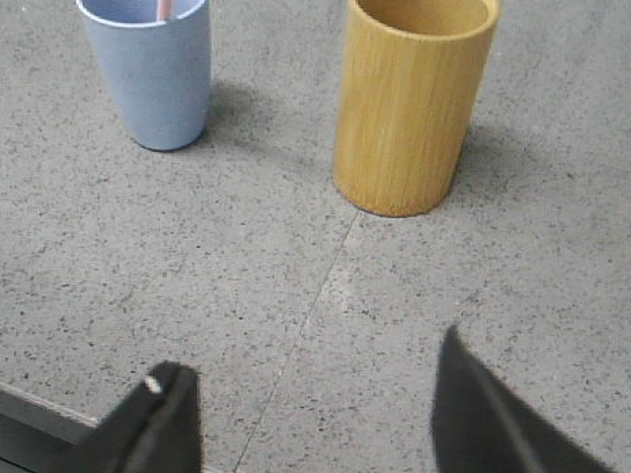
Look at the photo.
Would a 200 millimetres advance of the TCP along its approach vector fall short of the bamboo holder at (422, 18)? yes
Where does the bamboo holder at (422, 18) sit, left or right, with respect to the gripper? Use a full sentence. For alignment with the bamboo holder at (422, 18), the direction of travel is right.
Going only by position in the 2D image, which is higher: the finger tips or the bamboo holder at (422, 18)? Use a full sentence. The bamboo holder at (422, 18) is higher in the 2D image.
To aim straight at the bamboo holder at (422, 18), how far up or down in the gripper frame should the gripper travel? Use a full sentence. Looking through the wrist camera, the vertical separation between the gripper's forward line and the bamboo holder at (422, 18) is 45 millimetres up.
